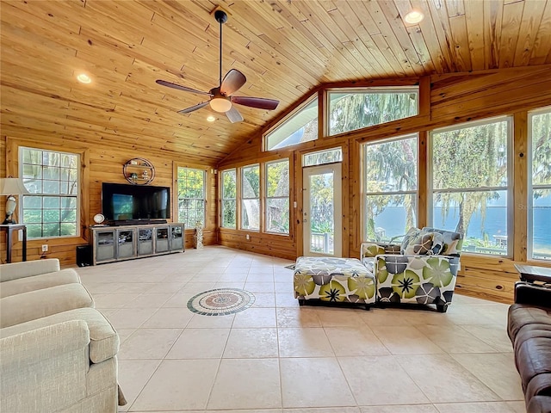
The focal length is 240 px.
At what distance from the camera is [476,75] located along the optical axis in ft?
10.2

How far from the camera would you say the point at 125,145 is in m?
5.30

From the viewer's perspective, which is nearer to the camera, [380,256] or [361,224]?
[380,256]

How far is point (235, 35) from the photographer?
3.04 metres

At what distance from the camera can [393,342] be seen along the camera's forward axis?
201cm

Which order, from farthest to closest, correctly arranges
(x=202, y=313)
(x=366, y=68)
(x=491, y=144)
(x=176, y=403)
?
(x=366, y=68) → (x=491, y=144) → (x=202, y=313) → (x=176, y=403)

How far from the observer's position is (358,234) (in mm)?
4180

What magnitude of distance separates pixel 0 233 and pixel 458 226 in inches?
288

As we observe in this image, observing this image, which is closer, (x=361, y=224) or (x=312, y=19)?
(x=312, y=19)

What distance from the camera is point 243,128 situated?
18.6ft

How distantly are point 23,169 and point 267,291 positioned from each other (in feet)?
16.3

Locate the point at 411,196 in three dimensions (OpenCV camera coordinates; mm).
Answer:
(2124, -155, 3715)

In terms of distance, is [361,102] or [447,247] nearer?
[447,247]

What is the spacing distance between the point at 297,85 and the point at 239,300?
3855 mm

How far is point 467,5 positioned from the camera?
2146mm

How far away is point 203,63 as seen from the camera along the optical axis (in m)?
3.51

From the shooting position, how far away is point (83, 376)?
3.64 feet

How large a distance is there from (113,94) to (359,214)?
462 centimetres

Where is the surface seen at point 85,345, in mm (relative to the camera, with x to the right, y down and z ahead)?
(-879, 644, 1098)

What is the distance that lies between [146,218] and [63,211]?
148cm

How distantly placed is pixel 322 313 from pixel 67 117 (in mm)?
5260

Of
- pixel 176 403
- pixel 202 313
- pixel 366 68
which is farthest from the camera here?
pixel 366 68

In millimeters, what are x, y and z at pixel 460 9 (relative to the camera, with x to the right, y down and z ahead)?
(1710, -1829, 2195)
